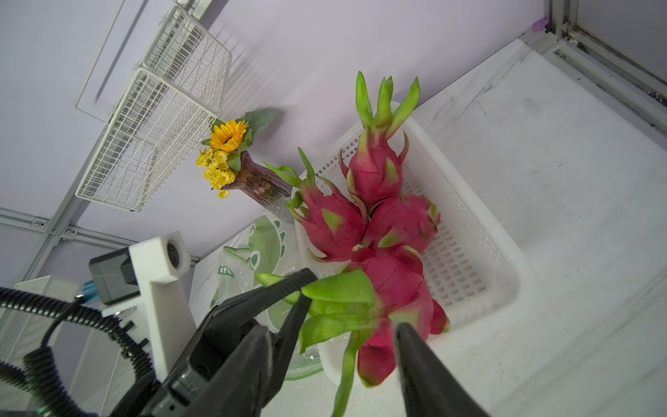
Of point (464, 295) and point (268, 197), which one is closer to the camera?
point (464, 295)

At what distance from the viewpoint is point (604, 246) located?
0.26m

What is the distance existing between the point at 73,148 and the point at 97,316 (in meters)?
0.54

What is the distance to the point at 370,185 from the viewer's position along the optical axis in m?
0.39

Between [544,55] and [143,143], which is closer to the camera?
[544,55]

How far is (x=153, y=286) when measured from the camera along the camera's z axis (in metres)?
0.15

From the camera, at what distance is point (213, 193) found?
653 millimetres

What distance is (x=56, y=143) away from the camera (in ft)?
1.55

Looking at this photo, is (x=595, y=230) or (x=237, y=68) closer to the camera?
(x=595, y=230)

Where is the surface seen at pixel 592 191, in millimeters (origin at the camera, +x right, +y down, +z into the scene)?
(322, -13, 285)

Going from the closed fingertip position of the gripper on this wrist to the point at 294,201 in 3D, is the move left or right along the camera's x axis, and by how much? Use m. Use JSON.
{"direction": "left", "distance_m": 0.062}

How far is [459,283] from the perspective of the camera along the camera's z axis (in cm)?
33.4

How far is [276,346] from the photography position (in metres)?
0.18

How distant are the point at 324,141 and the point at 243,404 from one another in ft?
1.73

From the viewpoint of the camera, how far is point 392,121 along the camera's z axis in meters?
0.37

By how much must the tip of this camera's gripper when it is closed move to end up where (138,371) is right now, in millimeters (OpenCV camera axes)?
(-132, 58, 66)

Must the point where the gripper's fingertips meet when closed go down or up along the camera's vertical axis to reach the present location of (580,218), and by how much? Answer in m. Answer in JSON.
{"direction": "up", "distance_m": 0.034}

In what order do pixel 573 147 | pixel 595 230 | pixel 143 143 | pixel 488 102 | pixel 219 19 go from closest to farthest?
pixel 595 230, pixel 573 147, pixel 219 19, pixel 488 102, pixel 143 143

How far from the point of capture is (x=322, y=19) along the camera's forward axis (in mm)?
373

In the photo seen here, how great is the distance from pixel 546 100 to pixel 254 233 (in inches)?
21.70

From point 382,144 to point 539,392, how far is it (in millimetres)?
343

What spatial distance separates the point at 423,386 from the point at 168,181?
69.6 centimetres

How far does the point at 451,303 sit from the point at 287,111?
436 mm

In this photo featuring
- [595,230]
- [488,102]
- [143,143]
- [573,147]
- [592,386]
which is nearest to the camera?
[592,386]

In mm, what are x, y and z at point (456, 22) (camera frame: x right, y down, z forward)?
(220, -292, 403)

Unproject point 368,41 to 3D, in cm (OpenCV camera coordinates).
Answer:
(6.8, -26.4, 40.8)

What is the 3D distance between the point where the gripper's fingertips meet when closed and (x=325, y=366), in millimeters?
256
